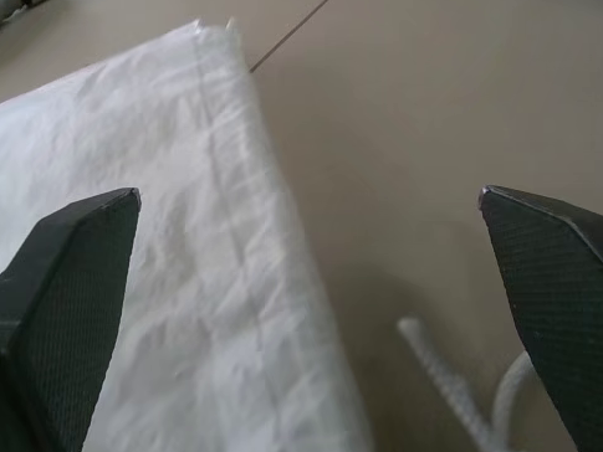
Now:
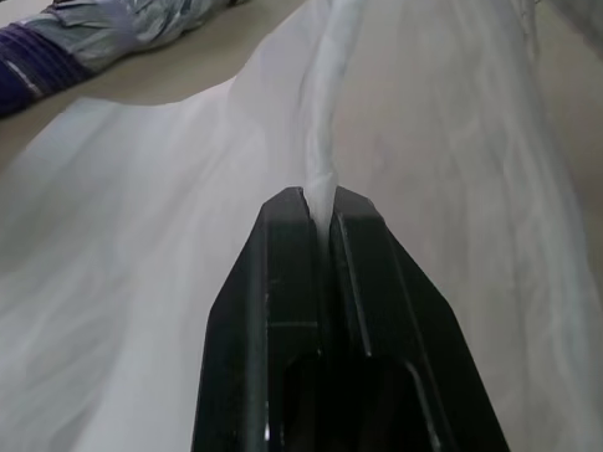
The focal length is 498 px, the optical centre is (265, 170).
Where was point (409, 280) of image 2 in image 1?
on the gripper
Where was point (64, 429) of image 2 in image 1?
out of view
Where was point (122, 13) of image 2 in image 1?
out of view
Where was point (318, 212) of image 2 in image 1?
moved
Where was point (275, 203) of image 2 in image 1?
on the gripper
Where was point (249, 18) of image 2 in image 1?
[47, 18]
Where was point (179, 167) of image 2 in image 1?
out of view
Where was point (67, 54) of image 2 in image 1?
out of view
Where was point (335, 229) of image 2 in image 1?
on the gripper
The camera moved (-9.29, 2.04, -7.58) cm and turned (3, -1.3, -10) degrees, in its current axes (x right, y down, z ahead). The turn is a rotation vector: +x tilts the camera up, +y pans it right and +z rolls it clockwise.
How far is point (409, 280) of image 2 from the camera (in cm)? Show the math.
Same point in image 1: it moves with the camera, so can't triangulate
Estimated depth ≈ 6.6 cm
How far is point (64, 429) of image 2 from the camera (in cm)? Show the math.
Same point in image 1: out of view, so can't triangulate
Estimated depth ≈ 14.5 cm
